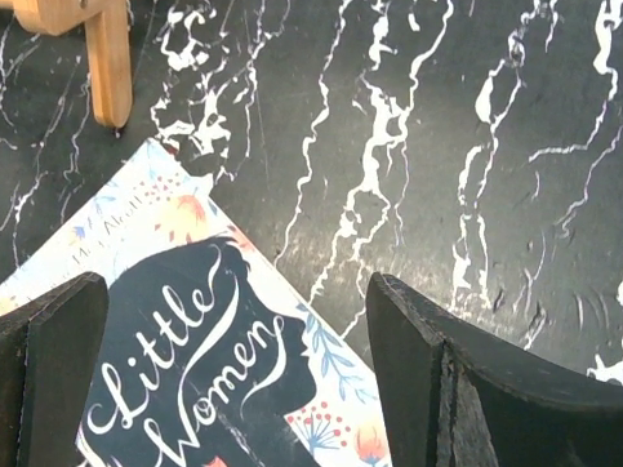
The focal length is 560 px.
estimated 3D distance, the point at 403,221 to the point at 608,258: 0.109 metres
far object the point at 94,0 vs the point at 354,127: the point at 354,127
the point at 608,258 distance from lens: 0.312 metres
the point at 403,221 z-depth: 0.317 metres
distance camera to the point at 538,281: 0.310 metres
the point at 417,266 camera range: 0.312 metres
the point at 464,102 depth (from camera): 0.329 metres
